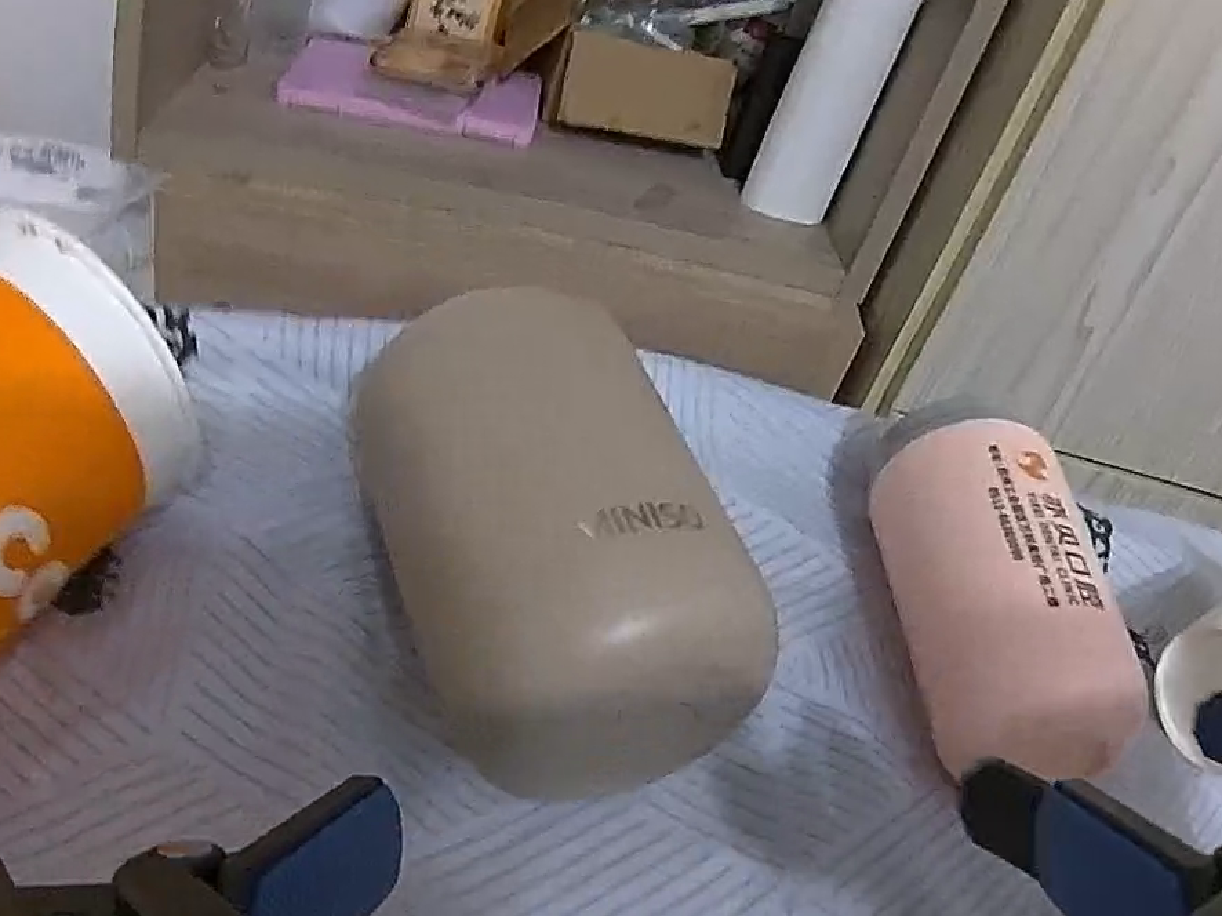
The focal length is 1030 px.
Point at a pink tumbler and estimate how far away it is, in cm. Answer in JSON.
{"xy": [1022, 651], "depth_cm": 25.0}
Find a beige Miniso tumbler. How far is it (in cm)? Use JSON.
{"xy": [585, 596], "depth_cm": 19.0}
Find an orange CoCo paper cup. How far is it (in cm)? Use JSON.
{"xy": [10, 415], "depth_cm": 17.3}
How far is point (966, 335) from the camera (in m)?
0.609
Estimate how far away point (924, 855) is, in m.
0.255
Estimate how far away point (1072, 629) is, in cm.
25.2
